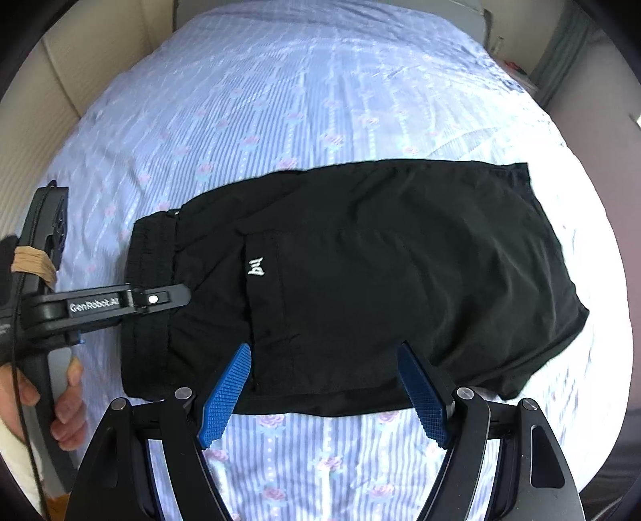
Check if pixel (x=221, y=81) is closer to camera than pixel (x=266, y=443).
=> no
Check: pixel (x=294, y=116) nearer than 13 cm to camera?
=> no
How far from pixel (x=489, y=186) is pixel (x=221, y=81) in cm?
=> 50.3
Pixel (x=435, y=178) and pixel (x=313, y=338): distance in cm?
=> 23.3
depth of pixel (x=313, y=338)
I need it in cm.
=> 18.7
does pixel (x=489, y=186) sit closer to the lens than pixel (x=298, y=469) does
=> no
Can you tell how far pixel (x=435, y=178) is from the camera in cm?
=> 26.2
